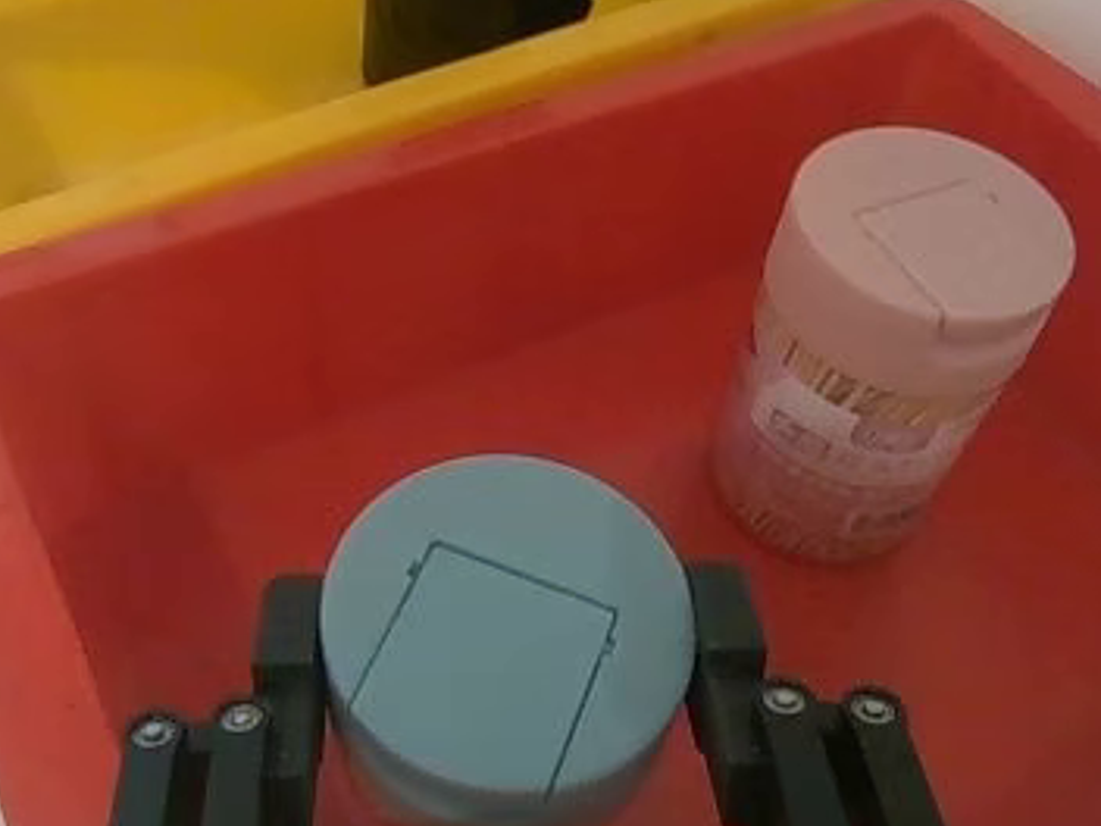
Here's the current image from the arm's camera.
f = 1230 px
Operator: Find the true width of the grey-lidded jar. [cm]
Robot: About 5.0 centimetres.
